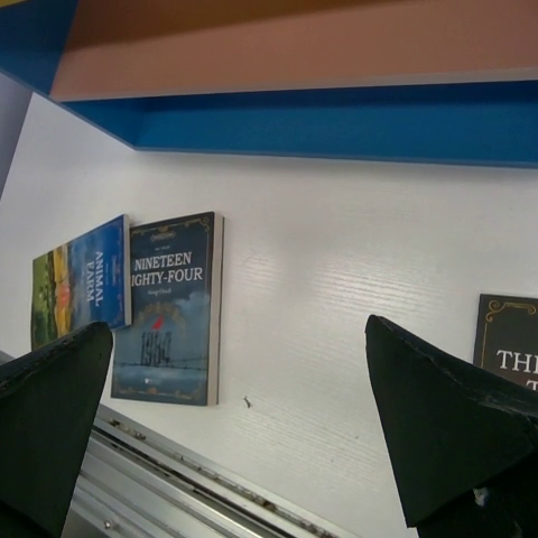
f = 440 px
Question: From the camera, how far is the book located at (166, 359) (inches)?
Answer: 19.0 in

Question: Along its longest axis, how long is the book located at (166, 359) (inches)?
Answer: 8.1 in

